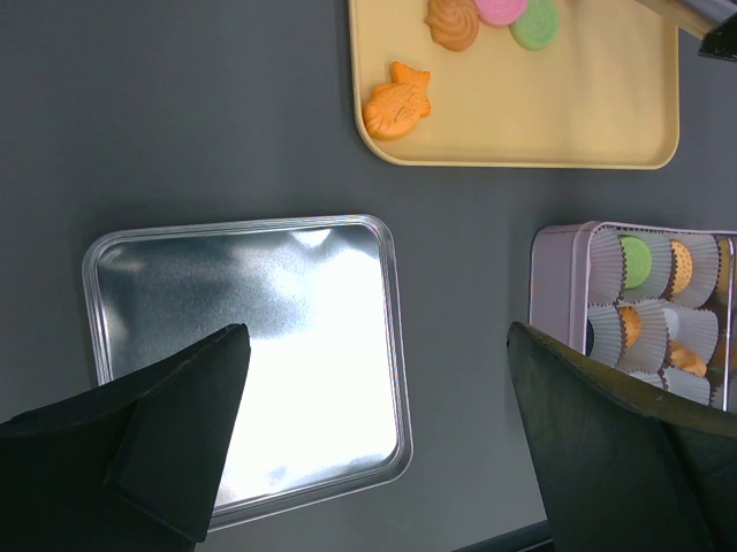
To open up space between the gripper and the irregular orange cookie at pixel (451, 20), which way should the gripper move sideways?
left

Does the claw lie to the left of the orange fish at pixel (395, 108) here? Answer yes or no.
Yes

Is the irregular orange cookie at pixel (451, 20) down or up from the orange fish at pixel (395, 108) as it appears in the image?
up

